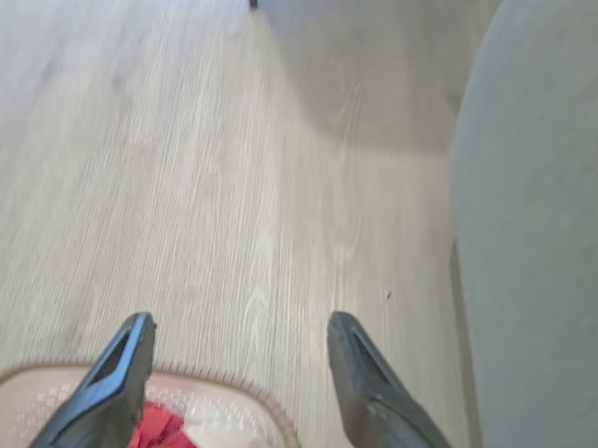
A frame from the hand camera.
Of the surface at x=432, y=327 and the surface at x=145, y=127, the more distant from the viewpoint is the surface at x=145, y=127.
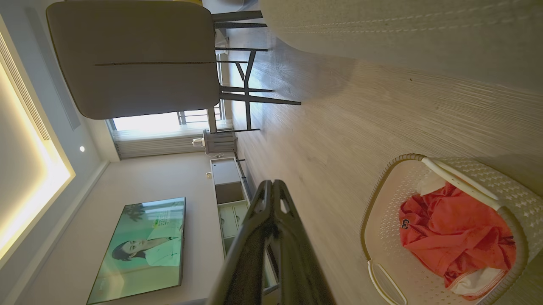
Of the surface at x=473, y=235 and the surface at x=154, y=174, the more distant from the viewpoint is the surface at x=154, y=174.
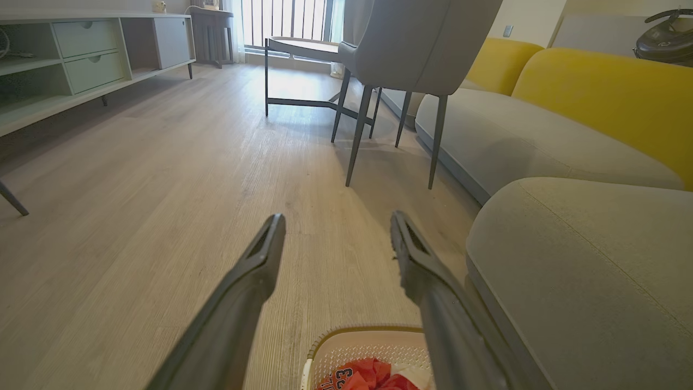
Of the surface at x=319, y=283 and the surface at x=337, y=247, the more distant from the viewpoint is the surface at x=337, y=247.
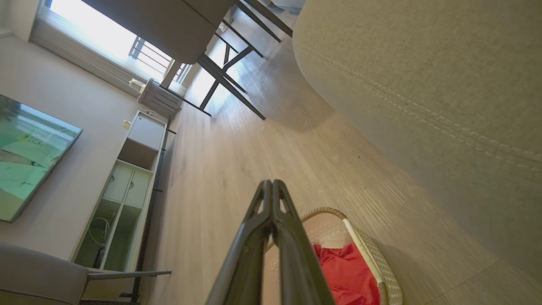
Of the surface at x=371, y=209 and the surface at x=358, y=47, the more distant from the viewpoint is the surface at x=371, y=209.
